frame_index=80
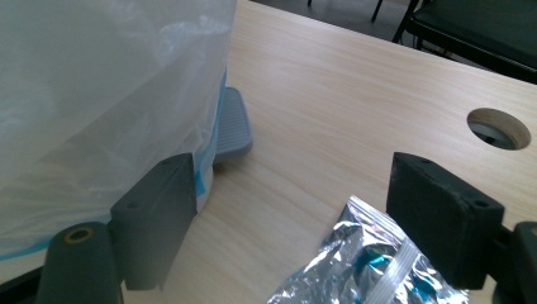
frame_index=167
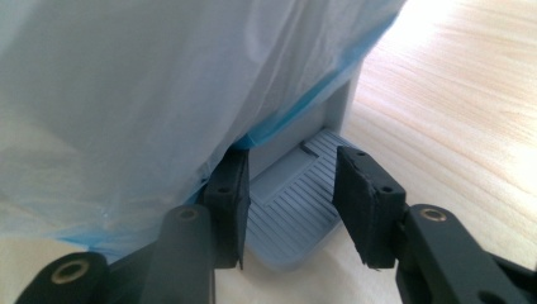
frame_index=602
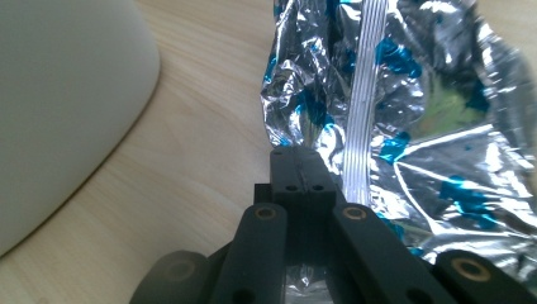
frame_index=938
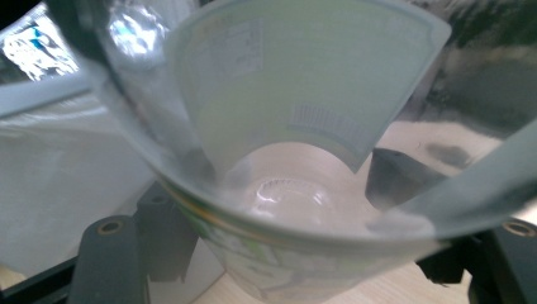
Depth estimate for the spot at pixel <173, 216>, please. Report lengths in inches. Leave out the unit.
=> 2.9
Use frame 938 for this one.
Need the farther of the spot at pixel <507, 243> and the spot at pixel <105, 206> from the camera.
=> spot at pixel <105, 206>
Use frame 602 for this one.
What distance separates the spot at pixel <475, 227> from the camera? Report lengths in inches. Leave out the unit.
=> 3.3
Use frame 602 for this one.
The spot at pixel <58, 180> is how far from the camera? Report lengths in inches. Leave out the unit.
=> 5.2
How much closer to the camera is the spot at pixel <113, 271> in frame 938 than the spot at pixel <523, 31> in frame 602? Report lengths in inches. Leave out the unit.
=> 3.6
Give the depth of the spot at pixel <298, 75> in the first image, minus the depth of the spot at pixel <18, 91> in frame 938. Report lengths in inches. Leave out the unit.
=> 5.8
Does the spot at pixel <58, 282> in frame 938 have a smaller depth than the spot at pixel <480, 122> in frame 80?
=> yes
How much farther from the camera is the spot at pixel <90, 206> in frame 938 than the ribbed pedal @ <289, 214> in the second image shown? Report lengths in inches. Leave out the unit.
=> 1.9
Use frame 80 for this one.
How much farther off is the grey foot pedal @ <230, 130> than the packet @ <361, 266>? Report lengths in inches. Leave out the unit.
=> 1.7
